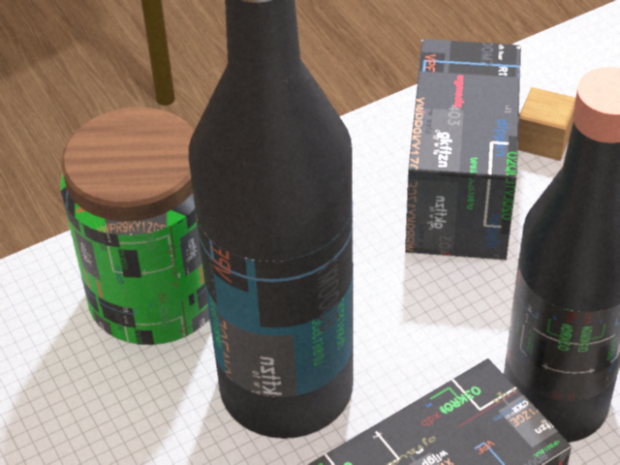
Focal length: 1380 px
### Estimate how far from the lens the jar located at <136, 225> is. Give it in millimeters. No need to be exact.
roughly 716 millimetres

### Is the block located at <545, 123> nearer to the point the photo was taken from than the bottle located at <573, 273>?
no

### Estimate the real-world distance between the block located at <545, 123> and the jar located at <136, 225>. Give it in millimeters. No need to be exact.
roughly 288 millimetres

### Has the box located at <463, 149> got more than 320 millimetres of space between it and the camera?
yes

### Please give distance of the point at <534, 239> from the box located at <463, 149>. Give it in millimeters. No need to be exact.
roughly 150 millimetres

### What's the camera's distance to the point at <15, 80> (millimeters)? No need to be exact.
roughly 2054 millimetres

